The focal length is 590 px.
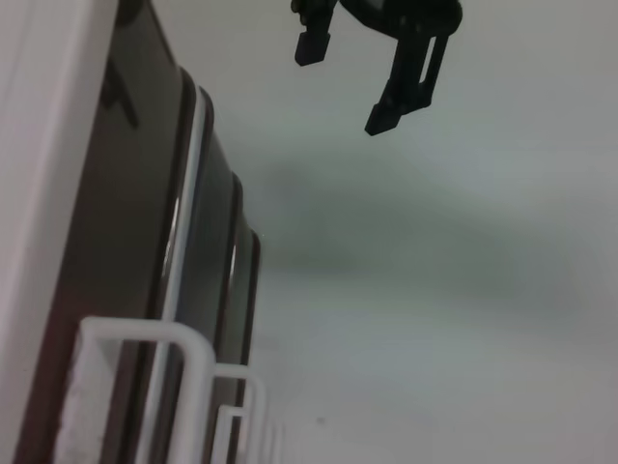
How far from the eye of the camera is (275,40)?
47.2 cm

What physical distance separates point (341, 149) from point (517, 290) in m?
0.161

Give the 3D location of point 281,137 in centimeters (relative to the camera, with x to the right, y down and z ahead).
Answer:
(-2.0, -7.7, 44.9)

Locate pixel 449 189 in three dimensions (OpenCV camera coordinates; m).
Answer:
(0.103, -0.036, 0.433)

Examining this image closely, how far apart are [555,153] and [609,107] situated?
0.188ft

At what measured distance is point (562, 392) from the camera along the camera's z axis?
388 mm

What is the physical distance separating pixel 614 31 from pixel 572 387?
279 millimetres

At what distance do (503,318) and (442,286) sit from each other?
4.5 cm

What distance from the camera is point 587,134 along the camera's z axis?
0.442 meters

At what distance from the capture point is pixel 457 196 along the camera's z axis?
431mm

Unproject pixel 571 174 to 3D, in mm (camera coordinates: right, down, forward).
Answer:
(191, -47, 433)

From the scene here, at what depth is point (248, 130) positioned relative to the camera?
450 mm

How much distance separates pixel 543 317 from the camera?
40.3cm

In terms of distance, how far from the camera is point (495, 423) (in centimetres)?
38.2

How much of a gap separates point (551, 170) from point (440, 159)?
80mm

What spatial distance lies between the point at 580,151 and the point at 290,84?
0.223m

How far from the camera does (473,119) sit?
449mm

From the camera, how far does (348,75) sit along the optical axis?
0.461 meters
